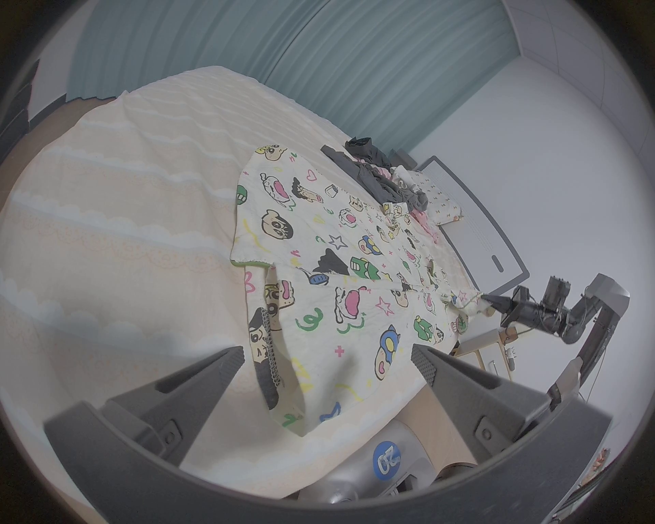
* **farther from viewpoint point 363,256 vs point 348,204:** point 348,204
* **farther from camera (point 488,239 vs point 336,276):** point 488,239
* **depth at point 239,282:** 0.127m
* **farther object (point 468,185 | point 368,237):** point 468,185
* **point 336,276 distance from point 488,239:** 1.647m
